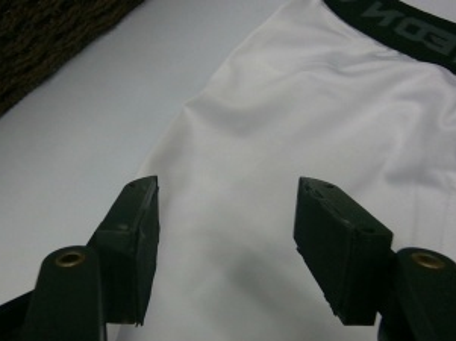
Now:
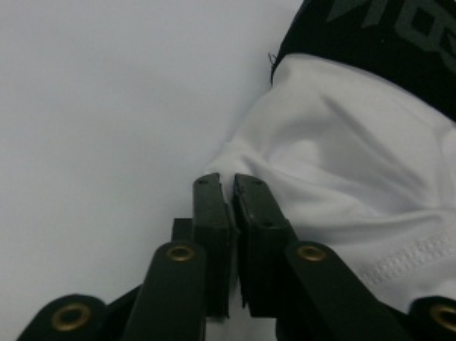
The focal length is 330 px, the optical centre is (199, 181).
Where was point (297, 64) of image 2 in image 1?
out of view
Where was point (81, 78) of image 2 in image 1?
[455, 157]
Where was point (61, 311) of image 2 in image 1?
on the gripper
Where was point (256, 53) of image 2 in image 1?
out of view
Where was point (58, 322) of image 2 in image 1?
on the gripper
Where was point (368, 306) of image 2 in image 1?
on the gripper
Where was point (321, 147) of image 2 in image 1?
out of view
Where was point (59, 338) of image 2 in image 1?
on the gripper
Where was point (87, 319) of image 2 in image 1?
on the gripper
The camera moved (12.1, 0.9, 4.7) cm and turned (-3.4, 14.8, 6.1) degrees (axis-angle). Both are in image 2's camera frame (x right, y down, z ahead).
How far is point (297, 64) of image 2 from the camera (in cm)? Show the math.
Match in image 1: out of view, so can't triangulate
Depth by eye ~ 12.1 cm
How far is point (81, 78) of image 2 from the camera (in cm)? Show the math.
Match in image 1: (455, 157)
Lens distortion: small
Without the rotation = (455, 157) rotated by (3.4, -14.8, -6.1) degrees = (336, 123)
Parallax in x = 336 - 81 = 255 px
Pixels from centre = 336 - 199 = 137 px
Depth = (focal length * move right - pixels from centre * move ahead) / parallax = (330 * 12.1 - 137 * 4.7) / 255 = (3993 - 643.9) / 255 = 3349.1 / 255 = 13.1 cm
